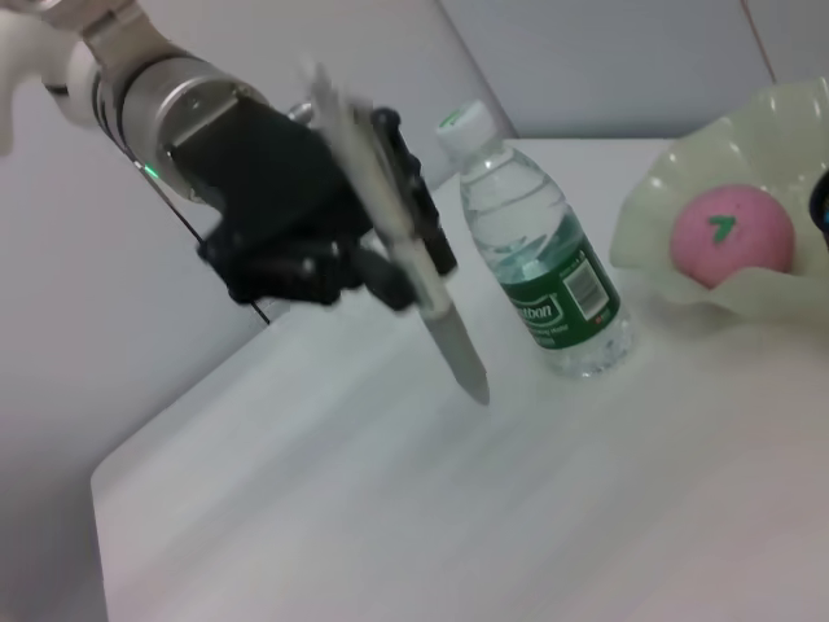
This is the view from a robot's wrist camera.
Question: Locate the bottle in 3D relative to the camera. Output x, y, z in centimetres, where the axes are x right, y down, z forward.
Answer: (6.1, -4.1, 44.0)

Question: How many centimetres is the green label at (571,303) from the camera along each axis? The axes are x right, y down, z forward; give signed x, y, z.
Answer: (8.7, -0.5, 45.8)

